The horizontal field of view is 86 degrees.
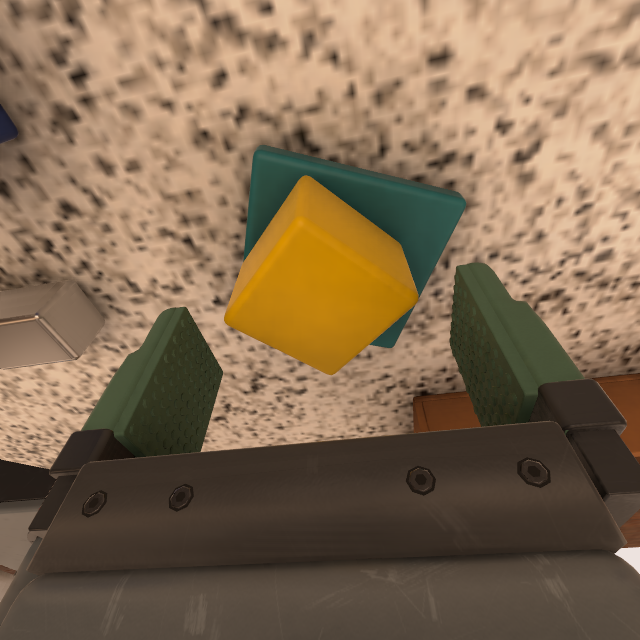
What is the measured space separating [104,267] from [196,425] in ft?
0.326

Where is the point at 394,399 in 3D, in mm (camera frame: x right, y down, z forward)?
(50, 54, 232)

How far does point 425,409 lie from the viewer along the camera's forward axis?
220 millimetres

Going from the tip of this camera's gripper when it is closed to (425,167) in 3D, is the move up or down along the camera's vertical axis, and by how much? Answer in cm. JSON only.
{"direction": "up", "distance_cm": 6.2}

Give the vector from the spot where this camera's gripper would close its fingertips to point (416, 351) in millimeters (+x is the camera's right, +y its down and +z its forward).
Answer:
(55, 16, 71)

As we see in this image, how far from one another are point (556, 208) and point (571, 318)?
70mm

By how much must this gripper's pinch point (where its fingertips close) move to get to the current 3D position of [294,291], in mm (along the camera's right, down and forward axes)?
(-10, -11, -20)

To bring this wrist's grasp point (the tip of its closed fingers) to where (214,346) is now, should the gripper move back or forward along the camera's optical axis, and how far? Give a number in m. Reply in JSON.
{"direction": "forward", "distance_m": 0.070}

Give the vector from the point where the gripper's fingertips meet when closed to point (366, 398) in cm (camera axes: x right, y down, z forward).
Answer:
(3.0, 5.1, 10.1)

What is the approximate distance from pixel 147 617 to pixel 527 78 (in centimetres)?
17.1

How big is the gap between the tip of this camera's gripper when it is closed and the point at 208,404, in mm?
53

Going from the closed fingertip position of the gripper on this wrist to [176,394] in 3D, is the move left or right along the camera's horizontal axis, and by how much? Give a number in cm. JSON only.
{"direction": "left", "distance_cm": 4.8}

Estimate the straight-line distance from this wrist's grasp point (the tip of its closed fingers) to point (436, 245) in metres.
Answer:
0.059

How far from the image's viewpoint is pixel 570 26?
108 mm

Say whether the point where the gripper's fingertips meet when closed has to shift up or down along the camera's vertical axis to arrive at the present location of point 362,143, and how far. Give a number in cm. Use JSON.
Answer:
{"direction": "up", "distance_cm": 6.9}

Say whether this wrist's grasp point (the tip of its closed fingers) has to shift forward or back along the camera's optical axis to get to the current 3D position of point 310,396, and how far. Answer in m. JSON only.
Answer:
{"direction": "forward", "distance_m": 0.100}

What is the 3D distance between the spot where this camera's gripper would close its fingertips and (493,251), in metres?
0.090

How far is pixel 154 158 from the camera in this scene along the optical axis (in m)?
0.134

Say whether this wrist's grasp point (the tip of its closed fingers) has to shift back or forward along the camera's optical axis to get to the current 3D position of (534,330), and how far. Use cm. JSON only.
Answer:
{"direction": "back", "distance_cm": 4.6}

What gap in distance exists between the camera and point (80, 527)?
0.063m
